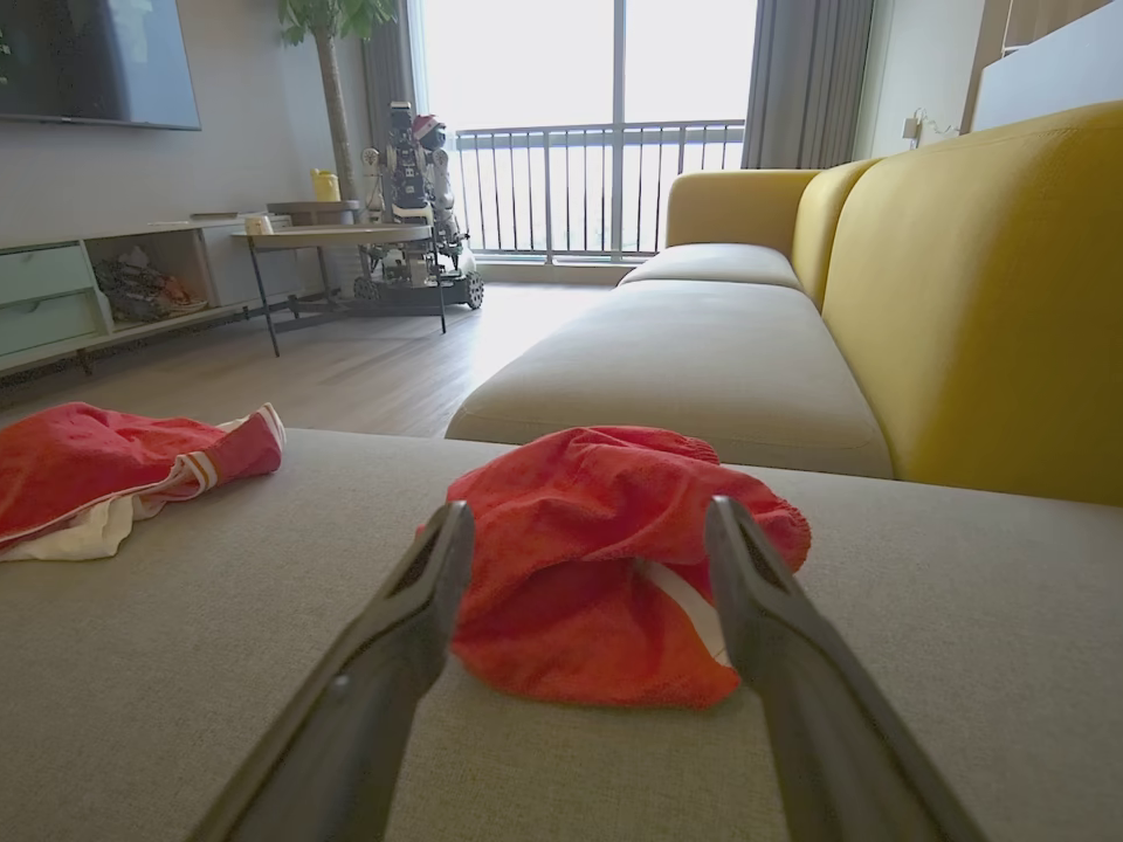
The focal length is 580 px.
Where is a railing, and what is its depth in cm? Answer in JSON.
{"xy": [550, 202], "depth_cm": 374.4}
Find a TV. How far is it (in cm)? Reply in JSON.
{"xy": [9, 60], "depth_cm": 178.4}
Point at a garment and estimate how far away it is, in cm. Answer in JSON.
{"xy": [88, 466], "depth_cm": 41.5}
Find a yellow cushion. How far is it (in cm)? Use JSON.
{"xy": [1075, 305], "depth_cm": 48.2}
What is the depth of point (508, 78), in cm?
357.8
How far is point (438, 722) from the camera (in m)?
0.252
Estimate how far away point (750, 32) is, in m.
3.086
